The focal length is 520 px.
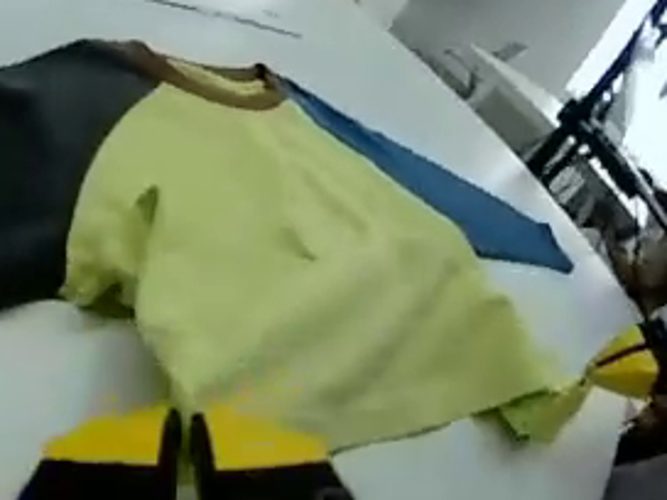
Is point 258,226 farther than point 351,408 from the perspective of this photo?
Yes

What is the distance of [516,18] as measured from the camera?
14.783ft

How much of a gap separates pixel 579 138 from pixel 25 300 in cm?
109.3

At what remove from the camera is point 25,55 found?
0.252 meters

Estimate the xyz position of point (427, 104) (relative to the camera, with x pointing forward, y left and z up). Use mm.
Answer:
(727, -145, 204)

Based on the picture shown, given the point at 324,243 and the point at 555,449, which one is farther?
the point at 555,449

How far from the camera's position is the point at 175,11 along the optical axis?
429 mm

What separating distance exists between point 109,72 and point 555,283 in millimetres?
508

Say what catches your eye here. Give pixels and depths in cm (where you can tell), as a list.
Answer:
- brown collar (207,74): 35.5 cm
- shirt (283,265)

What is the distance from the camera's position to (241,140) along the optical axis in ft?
1.057

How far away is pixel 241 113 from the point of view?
0.345 metres

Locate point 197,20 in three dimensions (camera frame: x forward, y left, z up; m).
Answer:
(0.442, 0.121, 0.217)

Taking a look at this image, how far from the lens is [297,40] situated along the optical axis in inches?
22.83

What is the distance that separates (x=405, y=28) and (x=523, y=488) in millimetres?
5384

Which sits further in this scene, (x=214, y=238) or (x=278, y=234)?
(x=278, y=234)

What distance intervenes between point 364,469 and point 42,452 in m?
0.136

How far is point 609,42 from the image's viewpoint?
4.118 meters

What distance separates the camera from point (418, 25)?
499.1cm
